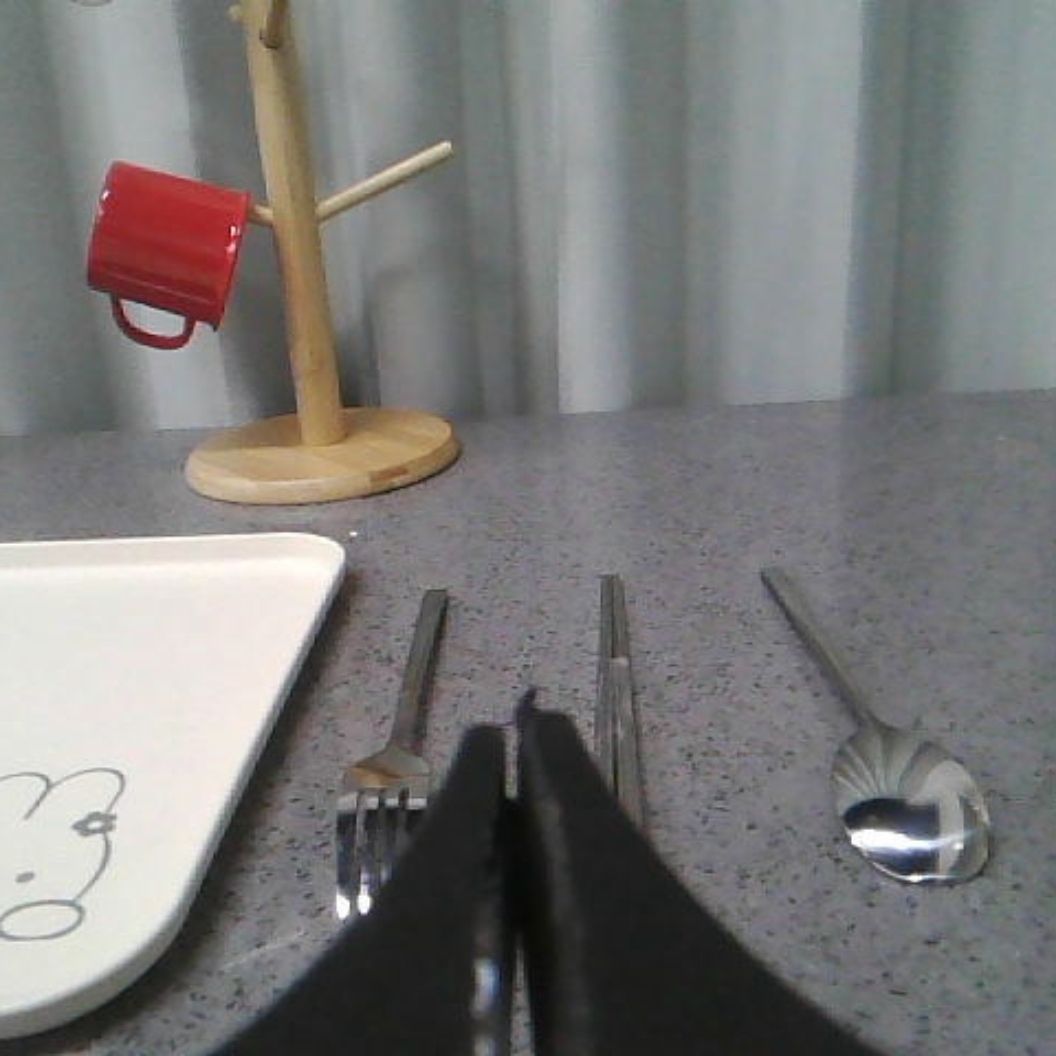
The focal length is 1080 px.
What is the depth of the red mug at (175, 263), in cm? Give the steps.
True size ≈ 6.8 cm
Opposite edges: (88, 242), (231, 278)
Size in pixels = √((231 - 88)² + (278 - 242)²) = 147 px
Depth = focal length × true size / size in pixels = 1080 × 6.8 / 147 = 50.0 cm
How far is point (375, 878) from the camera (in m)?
0.259
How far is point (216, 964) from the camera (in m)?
0.247
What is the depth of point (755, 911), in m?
0.253
